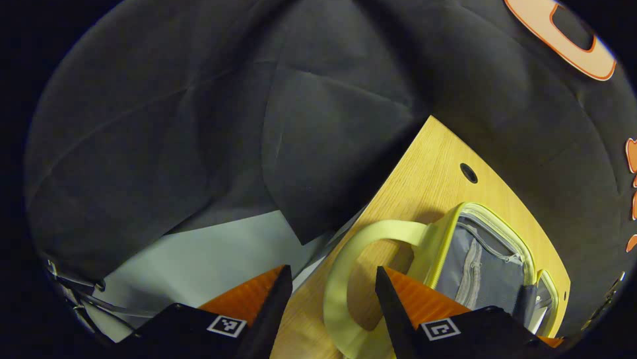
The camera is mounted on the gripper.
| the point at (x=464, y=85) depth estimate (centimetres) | 35.1 |
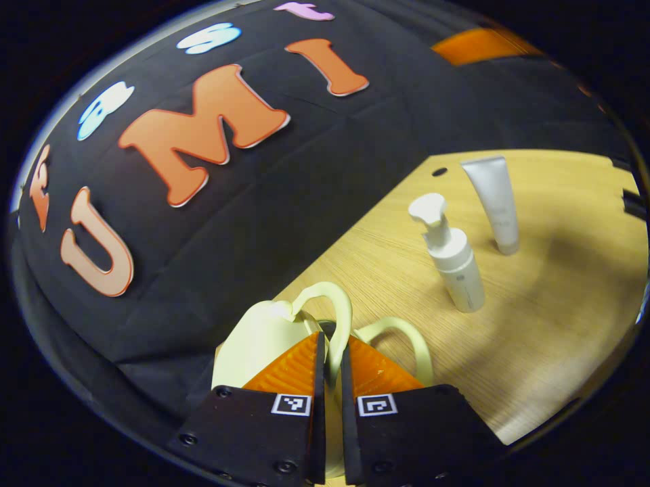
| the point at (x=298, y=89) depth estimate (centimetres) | 40.7 |
